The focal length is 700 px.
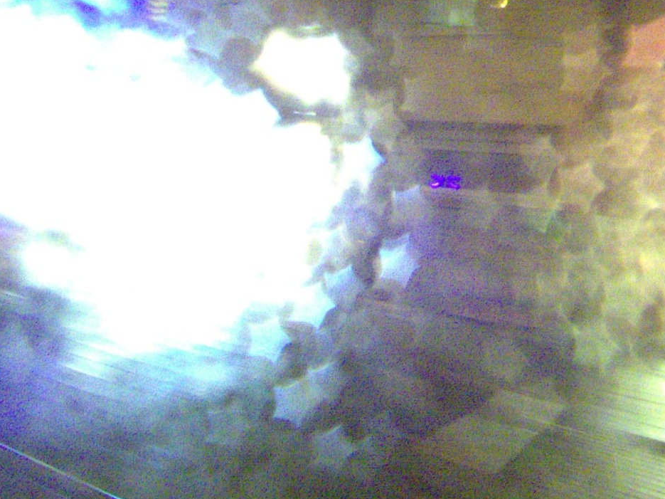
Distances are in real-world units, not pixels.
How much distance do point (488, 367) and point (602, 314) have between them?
1030 millimetres

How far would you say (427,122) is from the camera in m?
9.89

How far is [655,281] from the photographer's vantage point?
922cm

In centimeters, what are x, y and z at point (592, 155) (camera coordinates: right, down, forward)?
(354, -123, 961)

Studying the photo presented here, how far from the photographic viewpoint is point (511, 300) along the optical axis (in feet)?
19.7

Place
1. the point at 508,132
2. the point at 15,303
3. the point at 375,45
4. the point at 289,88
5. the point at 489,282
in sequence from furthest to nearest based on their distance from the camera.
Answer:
the point at 289,88, the point at 508,132, the point at 15,303, the point at 489,282, the point at 375,45

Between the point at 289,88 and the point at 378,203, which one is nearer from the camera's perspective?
the point at 378,203

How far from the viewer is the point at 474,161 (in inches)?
427

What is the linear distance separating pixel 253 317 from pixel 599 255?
419cm

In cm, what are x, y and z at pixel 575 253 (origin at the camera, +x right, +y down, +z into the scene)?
(198, 2, 581)

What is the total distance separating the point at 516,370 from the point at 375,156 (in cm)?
286

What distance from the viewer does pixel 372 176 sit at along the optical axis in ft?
12.8

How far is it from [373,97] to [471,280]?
8.96ft

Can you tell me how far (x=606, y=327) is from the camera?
5.70 meters

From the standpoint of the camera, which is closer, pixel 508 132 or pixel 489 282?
pixel 489 282

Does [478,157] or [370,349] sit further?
[478,157]

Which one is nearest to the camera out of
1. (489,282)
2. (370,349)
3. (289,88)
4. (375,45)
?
(375,45)

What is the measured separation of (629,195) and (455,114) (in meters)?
2.50

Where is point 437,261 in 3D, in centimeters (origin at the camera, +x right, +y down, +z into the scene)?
(94, 10, 634)

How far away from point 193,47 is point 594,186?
769 centimetres

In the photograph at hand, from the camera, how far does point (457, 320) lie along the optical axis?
627 centimetres

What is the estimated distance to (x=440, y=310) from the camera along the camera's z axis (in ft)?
20.7

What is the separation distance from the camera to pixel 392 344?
6.73 metres
